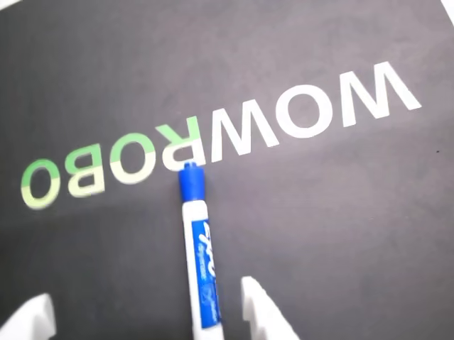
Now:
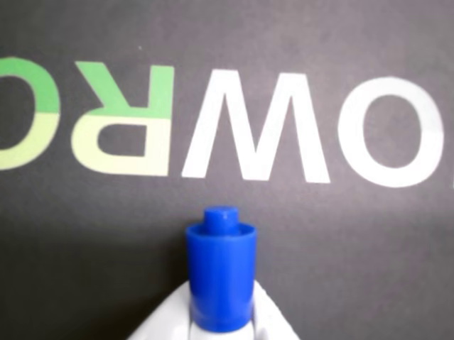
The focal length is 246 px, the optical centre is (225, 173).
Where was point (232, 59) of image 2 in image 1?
[220, 103]
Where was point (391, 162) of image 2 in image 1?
[307, 125]
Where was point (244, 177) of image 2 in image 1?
[239, 154]
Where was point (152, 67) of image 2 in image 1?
[187, 119]
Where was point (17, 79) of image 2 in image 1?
[134, 142]
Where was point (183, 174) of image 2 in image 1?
[212, 161]
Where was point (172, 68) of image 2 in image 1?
[195, 116]
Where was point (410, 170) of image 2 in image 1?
[317, 126]
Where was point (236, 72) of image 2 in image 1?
[223, 108]
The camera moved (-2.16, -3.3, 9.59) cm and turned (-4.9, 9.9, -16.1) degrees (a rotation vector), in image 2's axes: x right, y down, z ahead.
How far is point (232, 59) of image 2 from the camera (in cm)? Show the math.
Same point in image 1: (220, 103)
Lens distortion: small
Corrected for the turn = (220, 103) rotated by (4.9, -9.9, 16.1) degrees = (200, 74)
Shift in x = 200 - 232 = -32 px
Pixels from centre = 200 - 225 = -25 px
Depth = (focal length × move right - pixels from centre × move ahead) / shift = (246 × (-2.16) - (-25) × 9.59) / (-32) = (-531.36 - (-239.75)) / (-32) = -291.61 / (-32) = 9.1 cm
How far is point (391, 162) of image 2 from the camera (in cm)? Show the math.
Same point in image 1: (307, 125)
Lens distortion: small
Corrected for the turn = (307, 125) rotated by (4.9, -9.9, 16.1) degrees = (276, 124)
Shift in x = 276 - 391 = -115 px
Pixels from centre = 276 - 225 = 51 px
Depth = (focal length × move right - pixels from centre × move ahead) / shift = (246 × (-2.16) - 51 × 9.59) / (-115) = (-531.36 - 489.09) / (-115) = -1020.45 / (-115) = 8.9 cm
